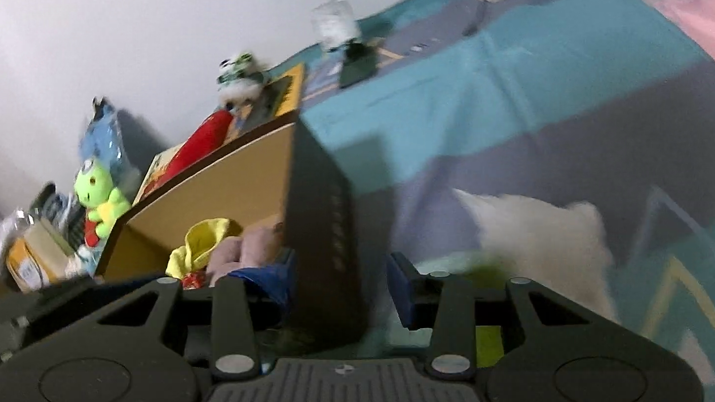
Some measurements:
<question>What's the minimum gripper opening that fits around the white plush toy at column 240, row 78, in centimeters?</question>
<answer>9.9 centimeters wide.</answer>
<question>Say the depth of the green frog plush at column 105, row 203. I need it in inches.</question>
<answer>Its depth is about 28.6 inches.</answer>
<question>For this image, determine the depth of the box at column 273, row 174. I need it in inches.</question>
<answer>The depth is 16.6 inches.</answer>
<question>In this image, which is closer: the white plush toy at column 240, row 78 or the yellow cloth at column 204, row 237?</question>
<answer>It looks like the yellow cloth is nearer.</answer>
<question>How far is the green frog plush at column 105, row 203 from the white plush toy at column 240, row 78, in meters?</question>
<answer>Roughly 0.437 meters in a straight line.</answer>
